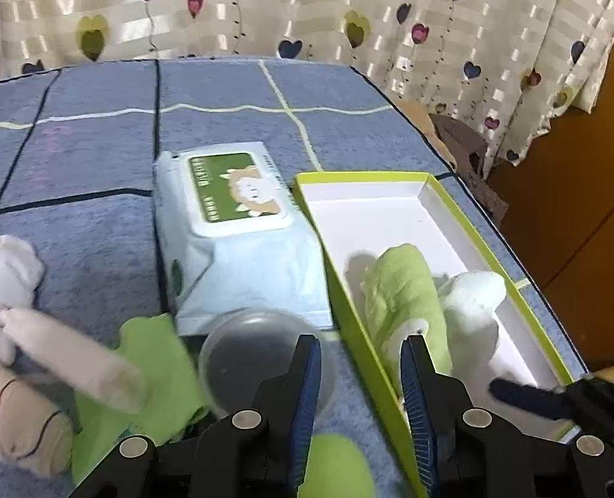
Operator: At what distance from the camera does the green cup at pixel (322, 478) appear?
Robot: 5.8 in
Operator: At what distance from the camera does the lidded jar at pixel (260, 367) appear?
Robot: 7.2 in
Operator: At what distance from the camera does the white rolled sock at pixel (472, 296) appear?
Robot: 9.9 in
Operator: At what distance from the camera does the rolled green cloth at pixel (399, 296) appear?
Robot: 9.3 in
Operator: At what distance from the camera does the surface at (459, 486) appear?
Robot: 2.4 in
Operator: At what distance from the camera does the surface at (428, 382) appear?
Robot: 3.6 in
